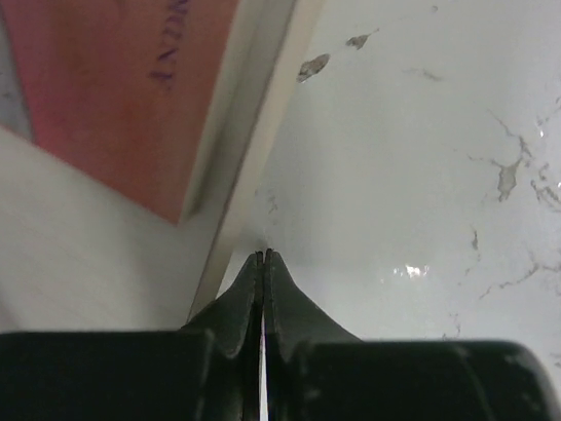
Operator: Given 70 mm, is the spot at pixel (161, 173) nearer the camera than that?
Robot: no
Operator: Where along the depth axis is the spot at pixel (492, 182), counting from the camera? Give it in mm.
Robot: 125
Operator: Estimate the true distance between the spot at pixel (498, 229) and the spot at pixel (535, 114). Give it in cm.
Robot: 3.7
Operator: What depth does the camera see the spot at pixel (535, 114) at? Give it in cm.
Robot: 11.5
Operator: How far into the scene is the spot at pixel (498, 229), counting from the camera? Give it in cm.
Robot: 13.0
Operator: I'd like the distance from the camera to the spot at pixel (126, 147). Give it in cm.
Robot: 14.4
